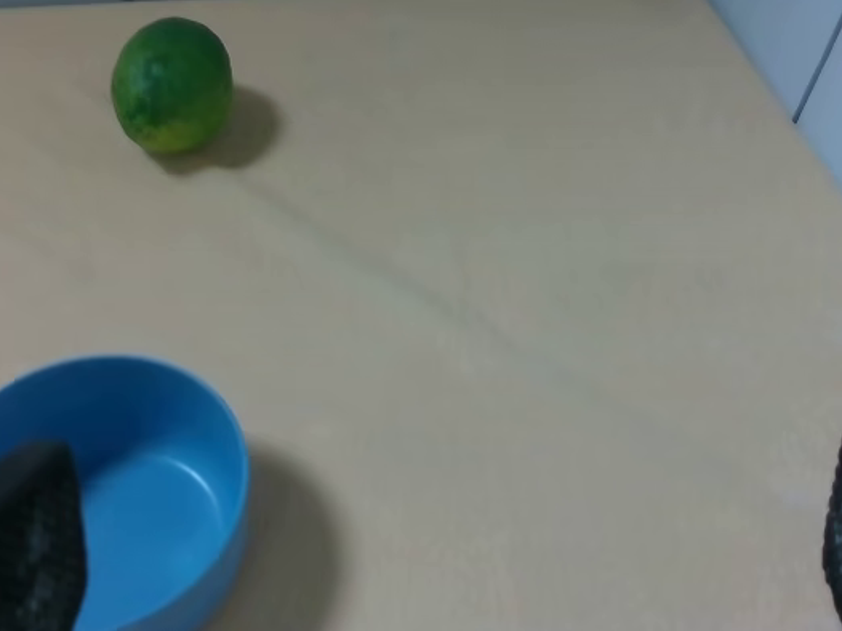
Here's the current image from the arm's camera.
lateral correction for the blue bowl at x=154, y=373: left
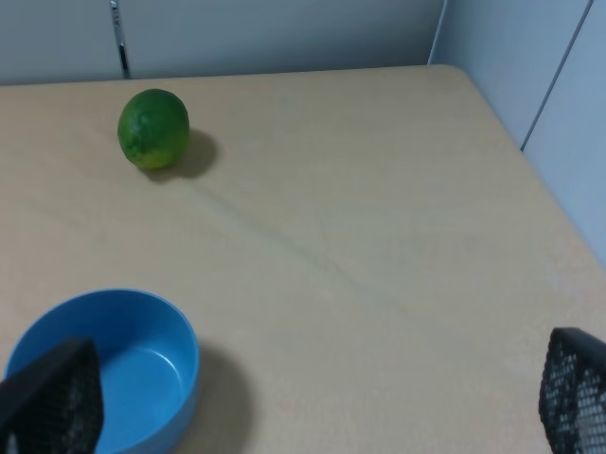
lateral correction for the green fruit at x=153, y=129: left
